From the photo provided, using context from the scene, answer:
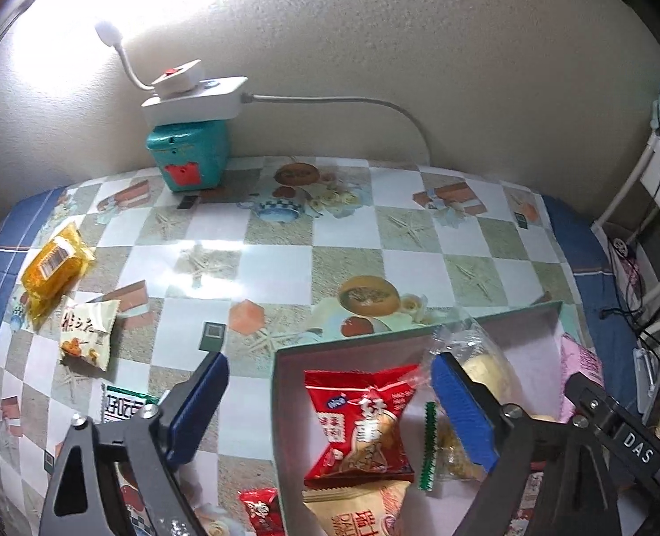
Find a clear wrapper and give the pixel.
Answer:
(485,366)

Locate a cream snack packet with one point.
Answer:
[88, 333]

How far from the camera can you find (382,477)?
0.133 meters

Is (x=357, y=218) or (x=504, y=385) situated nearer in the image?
(x=504, y=385)

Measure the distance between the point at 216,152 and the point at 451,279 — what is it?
0.935ft

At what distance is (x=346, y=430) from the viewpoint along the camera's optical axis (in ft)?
0.435

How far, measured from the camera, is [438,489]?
5.45 inches

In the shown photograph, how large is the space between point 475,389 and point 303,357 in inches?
4.72

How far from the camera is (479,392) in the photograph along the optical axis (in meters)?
0.076

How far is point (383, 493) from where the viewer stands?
0.121 meters

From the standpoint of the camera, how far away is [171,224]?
262 millimetres

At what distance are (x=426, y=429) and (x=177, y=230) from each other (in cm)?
29.6

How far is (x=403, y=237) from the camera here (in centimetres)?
27.2

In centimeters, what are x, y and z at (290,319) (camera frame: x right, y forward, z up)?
(-3.2, 21.4, -4.1)

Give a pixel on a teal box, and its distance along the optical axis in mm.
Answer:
[190, 160], 250 mm

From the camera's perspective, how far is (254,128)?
0.301 metres

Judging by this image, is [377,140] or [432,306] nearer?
[432,306]

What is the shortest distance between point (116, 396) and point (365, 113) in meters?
0.377

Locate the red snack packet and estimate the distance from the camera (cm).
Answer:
(361, 424), 13.5 cm

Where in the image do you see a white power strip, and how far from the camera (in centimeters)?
(194, 102), 20.3 centimeters

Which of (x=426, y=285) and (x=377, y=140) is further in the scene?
(x=377, y=140)

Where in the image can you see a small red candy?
[261,513]

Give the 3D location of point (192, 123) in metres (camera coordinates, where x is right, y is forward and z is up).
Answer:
(-0.141, 0.229, 0.152)
